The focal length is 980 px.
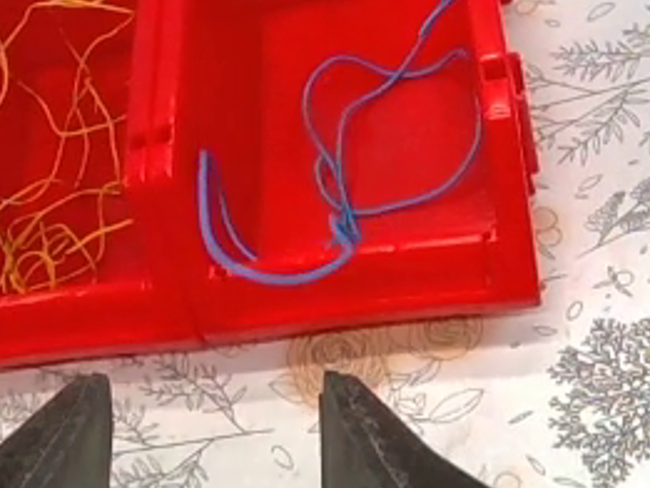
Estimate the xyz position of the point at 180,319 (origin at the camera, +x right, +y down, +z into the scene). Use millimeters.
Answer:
(-53, 28, 351)

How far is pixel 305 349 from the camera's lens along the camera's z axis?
14.66 inches

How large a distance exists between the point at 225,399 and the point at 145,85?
0.400 feet

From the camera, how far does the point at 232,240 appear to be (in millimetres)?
363

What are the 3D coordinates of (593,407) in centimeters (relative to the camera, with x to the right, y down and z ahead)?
(8.8, 5.4, 33.2)

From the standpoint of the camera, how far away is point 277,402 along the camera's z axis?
0.366 m

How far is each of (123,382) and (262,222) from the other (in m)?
0.086

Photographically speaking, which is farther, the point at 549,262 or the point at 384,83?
the point at 384,83

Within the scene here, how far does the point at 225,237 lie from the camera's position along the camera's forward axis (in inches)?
13.98

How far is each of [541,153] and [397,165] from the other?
0.054 metres

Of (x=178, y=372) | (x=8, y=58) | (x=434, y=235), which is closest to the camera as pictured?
(x=434, y=235)

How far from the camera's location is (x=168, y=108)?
0.339 metres

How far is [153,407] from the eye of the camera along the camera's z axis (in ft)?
1.252

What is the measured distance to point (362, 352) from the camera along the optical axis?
36.5cm

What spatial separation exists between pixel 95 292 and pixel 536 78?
189 mm

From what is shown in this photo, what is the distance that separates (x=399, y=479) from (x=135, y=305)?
0.265m

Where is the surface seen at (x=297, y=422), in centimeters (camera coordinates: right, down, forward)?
(-1.1, 6.6, 36.1)

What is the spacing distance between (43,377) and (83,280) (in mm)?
44

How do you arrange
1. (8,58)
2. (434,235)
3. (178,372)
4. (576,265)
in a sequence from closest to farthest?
1. (434,235)
2. (576,265)
3. (178,372)
4. (8,58)

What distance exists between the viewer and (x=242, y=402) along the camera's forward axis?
37.1 centimetres

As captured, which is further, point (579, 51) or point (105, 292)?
point (579, 51)

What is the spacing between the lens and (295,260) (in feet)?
1.109

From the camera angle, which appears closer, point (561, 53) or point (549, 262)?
point (549, 262)
